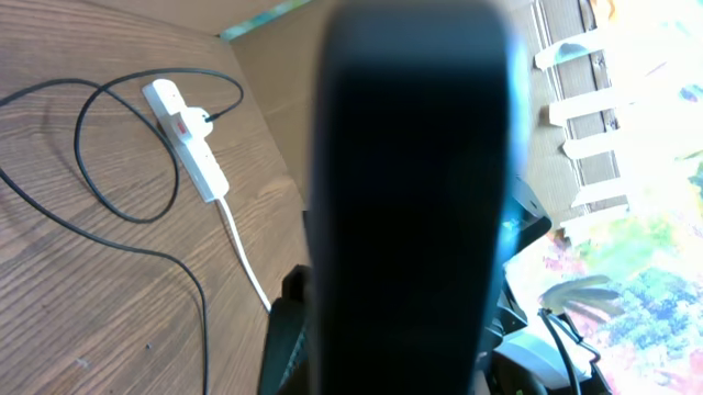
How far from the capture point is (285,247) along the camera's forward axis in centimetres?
83.8

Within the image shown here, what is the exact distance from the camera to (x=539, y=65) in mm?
882

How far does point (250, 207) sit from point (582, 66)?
0.86m

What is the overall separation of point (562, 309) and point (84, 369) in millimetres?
1187

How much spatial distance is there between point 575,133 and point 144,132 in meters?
0.98

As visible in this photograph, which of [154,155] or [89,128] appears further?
[154,155]

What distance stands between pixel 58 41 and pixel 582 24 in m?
1.02

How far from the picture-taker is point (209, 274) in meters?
0.55

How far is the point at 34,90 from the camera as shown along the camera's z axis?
1.254 feet

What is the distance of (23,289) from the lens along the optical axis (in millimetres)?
310

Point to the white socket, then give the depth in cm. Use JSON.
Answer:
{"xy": [189, 138], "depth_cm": 55.9}

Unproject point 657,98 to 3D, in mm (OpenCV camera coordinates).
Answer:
(760, -250, 881)

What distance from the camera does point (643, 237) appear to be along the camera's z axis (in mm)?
994

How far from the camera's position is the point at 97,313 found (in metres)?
0.36

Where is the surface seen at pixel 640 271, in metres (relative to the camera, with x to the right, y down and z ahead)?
(0.837, 0.213, 1.025)

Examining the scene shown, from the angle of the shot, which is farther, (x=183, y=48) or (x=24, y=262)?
(x=183, y=48)

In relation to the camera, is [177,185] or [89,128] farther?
[177,185]

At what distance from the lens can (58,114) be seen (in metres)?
0.40
